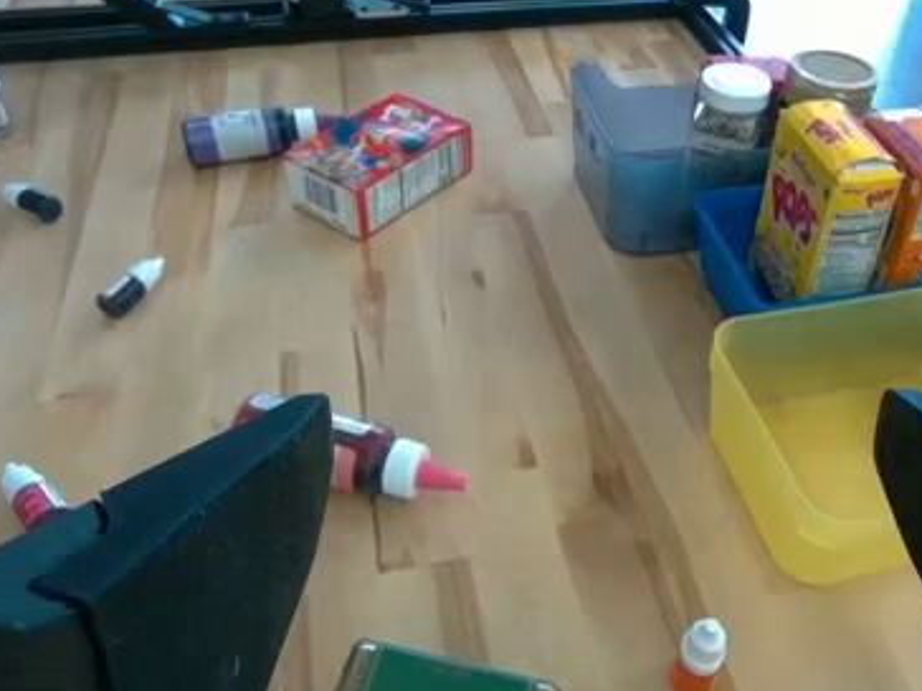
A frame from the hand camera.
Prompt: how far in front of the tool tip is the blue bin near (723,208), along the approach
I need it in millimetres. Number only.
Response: 416

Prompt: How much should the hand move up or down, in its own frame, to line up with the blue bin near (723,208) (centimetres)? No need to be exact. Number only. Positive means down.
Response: 8

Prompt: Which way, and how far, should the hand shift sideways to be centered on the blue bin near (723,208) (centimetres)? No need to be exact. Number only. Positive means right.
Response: 10

